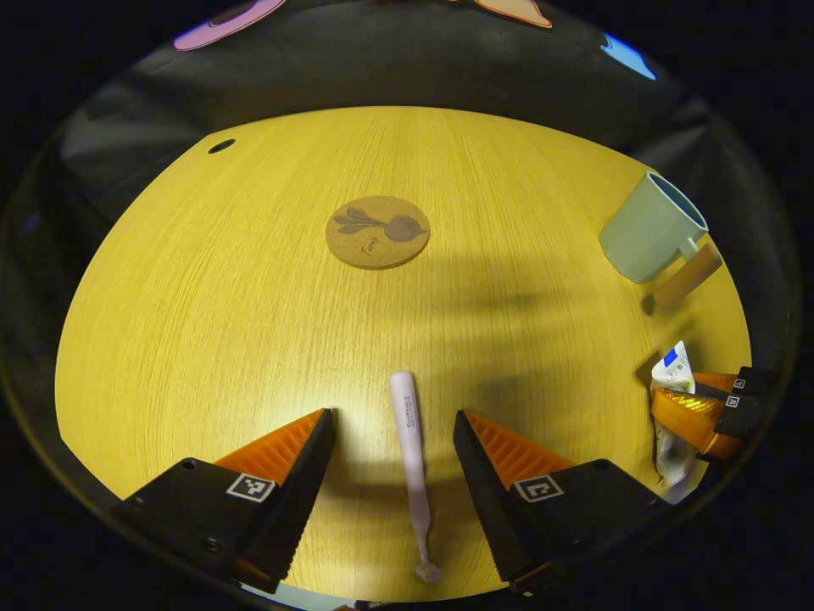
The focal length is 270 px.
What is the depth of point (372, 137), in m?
0.302
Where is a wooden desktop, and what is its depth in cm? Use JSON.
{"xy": [207, 322], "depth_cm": 18.0}
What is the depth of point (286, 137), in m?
0.325
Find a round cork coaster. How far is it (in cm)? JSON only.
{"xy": [377, 231], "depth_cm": 21.1}
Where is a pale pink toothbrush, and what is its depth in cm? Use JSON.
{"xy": [411, 441], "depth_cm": 13.6}
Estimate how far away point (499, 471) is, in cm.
8.1
